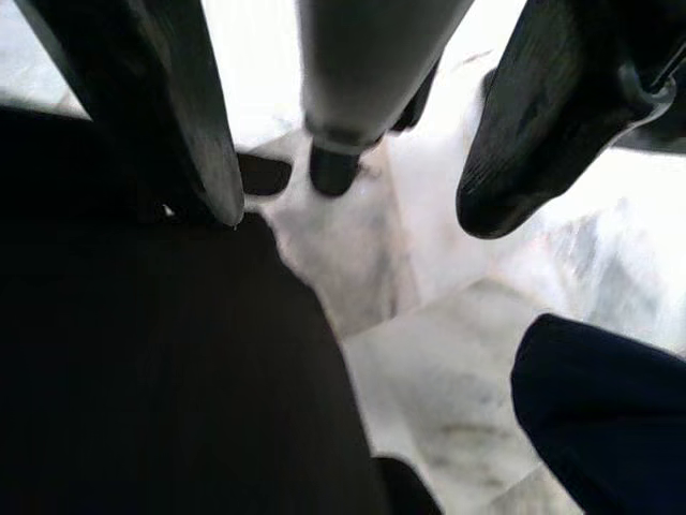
Input: Can you tell how far the point at [530, 484] is from the camera? Give it in metres. Roughly is fine.
Output: Roughly 0.67 meters
Input: Give an estimate of the distance between the point at [541, 296] and the point at [531, 171]. Give it in metres. Roughly is fine.
Output: Roughly 0.64 meters
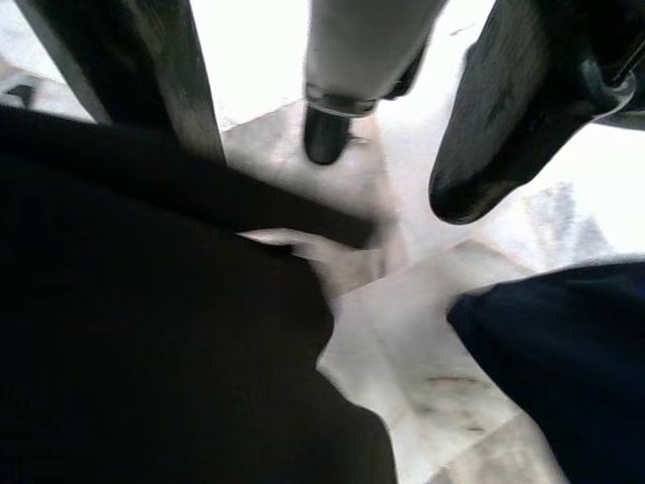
Input: Can you tell how far the point at [570, 216] is from the camera? Give it in metres. Roughly is fine.
Output: Roughly 0.66 meters
Input: Give an estimate of the distance between the point at [250, 17] and the point at [570, 216]. Give it in metres. Roughly is fine.
Output: Roughly 0.60 meters
